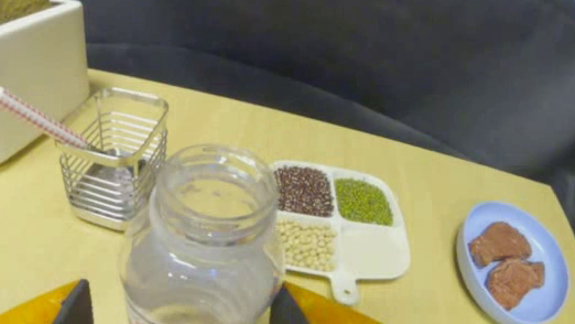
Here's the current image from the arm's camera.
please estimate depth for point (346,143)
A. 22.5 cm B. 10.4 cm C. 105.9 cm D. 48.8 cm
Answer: D. 48.8 cm
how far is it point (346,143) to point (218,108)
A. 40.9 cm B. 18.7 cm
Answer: B. 18.7 cm
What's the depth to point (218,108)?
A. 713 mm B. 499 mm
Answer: B. 499 mm
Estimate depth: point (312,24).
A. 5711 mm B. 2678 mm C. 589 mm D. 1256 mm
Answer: C. 589 mm
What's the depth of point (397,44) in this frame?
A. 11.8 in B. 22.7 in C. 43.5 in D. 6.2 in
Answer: B. 22.7 in
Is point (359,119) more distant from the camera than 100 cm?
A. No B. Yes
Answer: A. No
